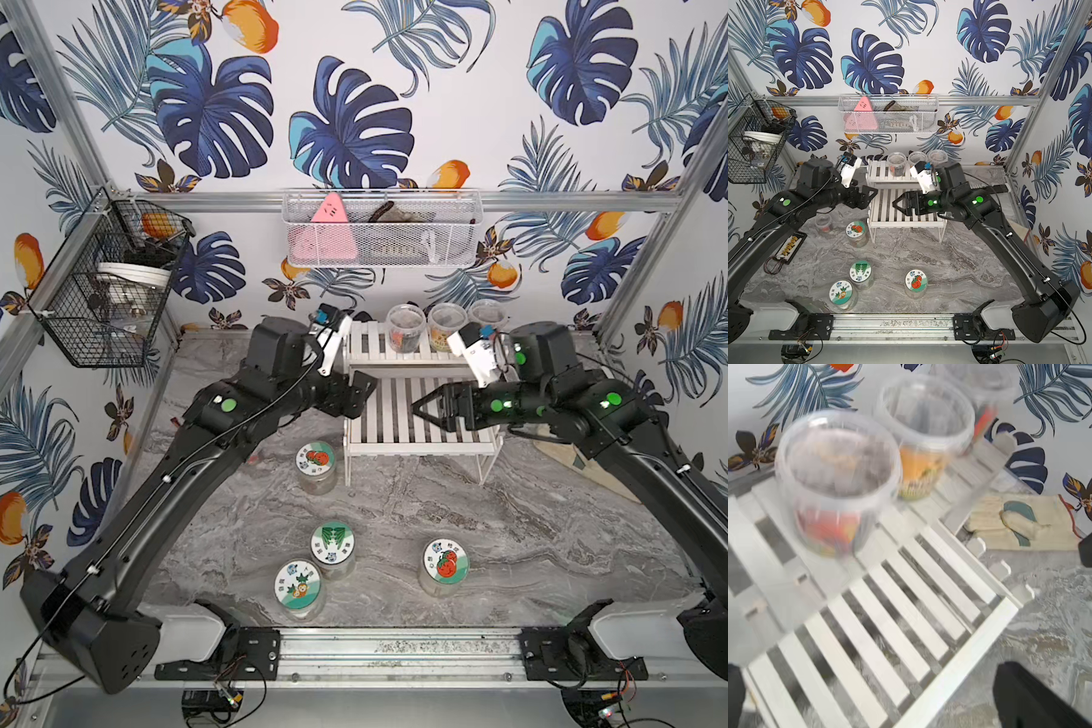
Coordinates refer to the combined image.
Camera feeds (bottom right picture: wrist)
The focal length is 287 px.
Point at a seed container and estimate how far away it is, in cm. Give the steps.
Location: (838, 481)
Edges: (777, 453), (886, 507)
Size in the image = sqrt((886 - 777)^2 + (507 - 453)^2) = 122 px
True size ≈ 6.1 cm
Distance from the camera = focal length * true size / size in the image = 287 * 6.1 / 122 = 14.3 cm
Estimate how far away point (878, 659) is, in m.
0.301
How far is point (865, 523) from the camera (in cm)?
15.8
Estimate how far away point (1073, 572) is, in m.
0.558
